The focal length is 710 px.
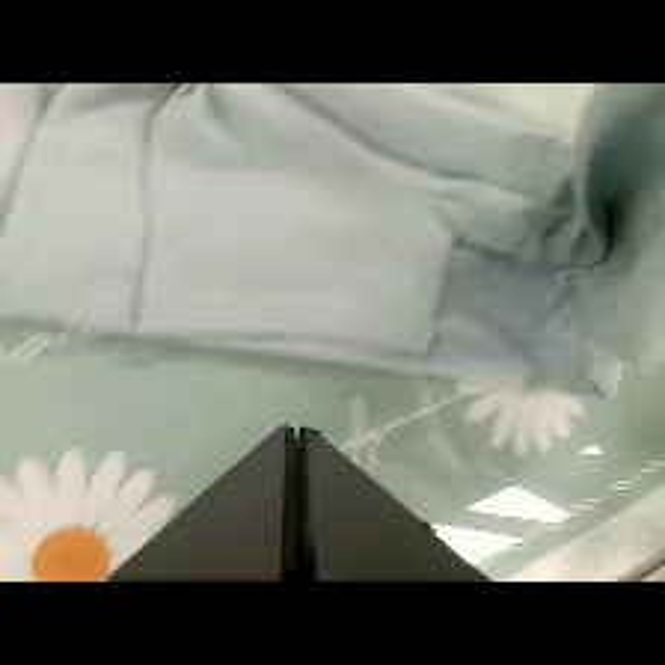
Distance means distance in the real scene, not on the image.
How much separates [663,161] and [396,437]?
297 mm

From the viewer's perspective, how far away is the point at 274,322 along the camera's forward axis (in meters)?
0.399

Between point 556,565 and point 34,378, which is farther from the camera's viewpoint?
point 556,565

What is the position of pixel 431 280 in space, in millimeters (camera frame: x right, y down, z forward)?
(76, -40, 444)

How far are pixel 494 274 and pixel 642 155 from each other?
0.161 m

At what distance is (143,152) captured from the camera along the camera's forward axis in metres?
0.362

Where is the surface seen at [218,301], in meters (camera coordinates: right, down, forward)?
(-0.049, -0.023, 0.384)

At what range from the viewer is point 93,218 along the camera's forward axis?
1.160ft

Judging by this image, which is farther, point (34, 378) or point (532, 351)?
point (532, 351)

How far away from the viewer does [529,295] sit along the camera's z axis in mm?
481

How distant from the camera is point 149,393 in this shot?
370mm

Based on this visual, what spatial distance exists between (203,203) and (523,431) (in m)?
0.265

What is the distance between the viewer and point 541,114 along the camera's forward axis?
1.564 ft

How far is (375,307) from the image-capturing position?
1.401ft

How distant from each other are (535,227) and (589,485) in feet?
0.624

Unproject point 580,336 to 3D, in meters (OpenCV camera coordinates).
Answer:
(0.191, -0.005, 0.504)

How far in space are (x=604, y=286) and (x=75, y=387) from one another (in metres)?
0.369

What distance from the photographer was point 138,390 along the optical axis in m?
0.368

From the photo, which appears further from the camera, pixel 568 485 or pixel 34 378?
pixel 568 485

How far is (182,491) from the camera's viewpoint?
1.247ft

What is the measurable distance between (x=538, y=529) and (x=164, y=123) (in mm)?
360
